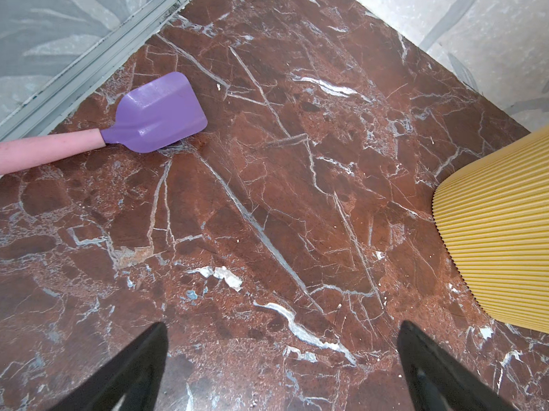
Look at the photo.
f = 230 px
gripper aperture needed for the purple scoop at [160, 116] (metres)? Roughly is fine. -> 0.07 metres.
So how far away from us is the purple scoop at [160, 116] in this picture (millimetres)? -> 241 millimetres.
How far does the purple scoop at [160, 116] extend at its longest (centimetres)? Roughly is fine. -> 10 centimetres.
